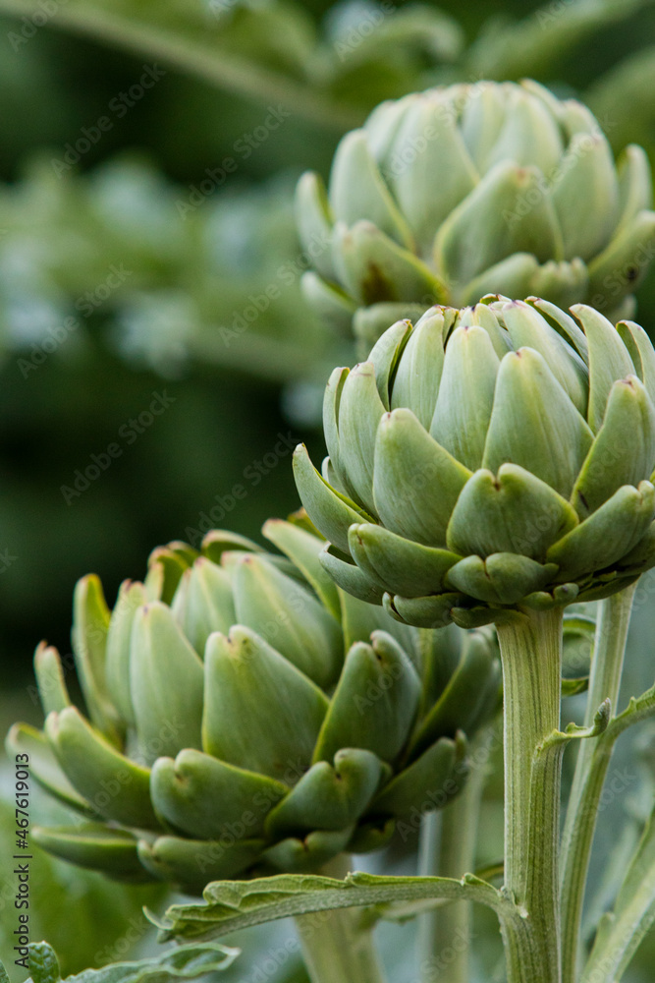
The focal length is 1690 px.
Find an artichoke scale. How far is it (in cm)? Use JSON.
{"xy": [163, 685], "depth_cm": 42.4}
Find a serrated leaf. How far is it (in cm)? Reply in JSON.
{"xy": [313, 896], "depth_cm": 37.6}
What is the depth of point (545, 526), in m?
0.35
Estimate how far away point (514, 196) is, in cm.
45.9
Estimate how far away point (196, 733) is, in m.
0.42
